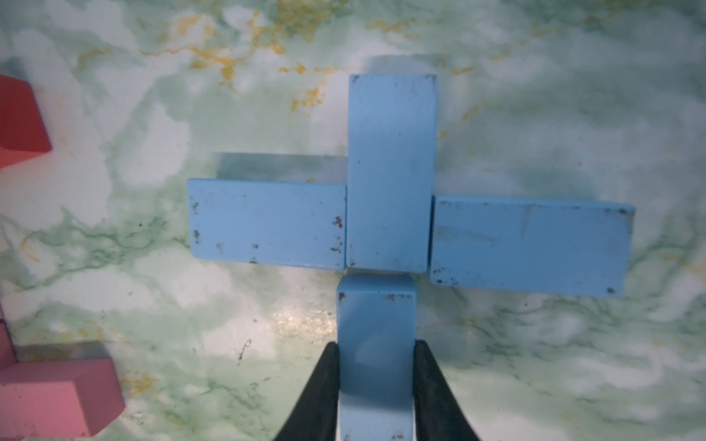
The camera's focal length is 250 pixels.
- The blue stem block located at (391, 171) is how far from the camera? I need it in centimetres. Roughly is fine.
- 8 centimetres
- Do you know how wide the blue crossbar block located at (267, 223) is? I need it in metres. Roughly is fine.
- 0.03 metres
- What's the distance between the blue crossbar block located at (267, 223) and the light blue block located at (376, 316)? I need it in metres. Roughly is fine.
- 0.05 metres
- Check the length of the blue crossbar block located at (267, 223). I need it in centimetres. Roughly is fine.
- 6 centimetres
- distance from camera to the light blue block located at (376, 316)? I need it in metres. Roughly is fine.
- 0.09 metres
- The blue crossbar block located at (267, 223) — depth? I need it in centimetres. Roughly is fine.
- 9 centimetres
